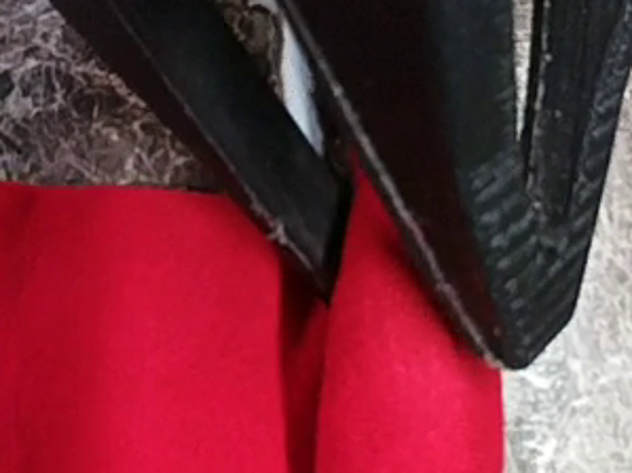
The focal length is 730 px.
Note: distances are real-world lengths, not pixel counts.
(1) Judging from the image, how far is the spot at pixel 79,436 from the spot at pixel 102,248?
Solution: 1.1 inches
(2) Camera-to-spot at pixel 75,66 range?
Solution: 4.9 inches
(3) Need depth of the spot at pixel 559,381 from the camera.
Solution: 4.4 inches
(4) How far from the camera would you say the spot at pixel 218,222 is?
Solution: 4.3 inches
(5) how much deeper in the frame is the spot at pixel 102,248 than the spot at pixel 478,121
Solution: 2.0 inches
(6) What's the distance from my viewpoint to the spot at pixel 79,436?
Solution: 3.9 inches
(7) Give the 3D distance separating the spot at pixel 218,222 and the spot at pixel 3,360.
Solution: 1.6 inches
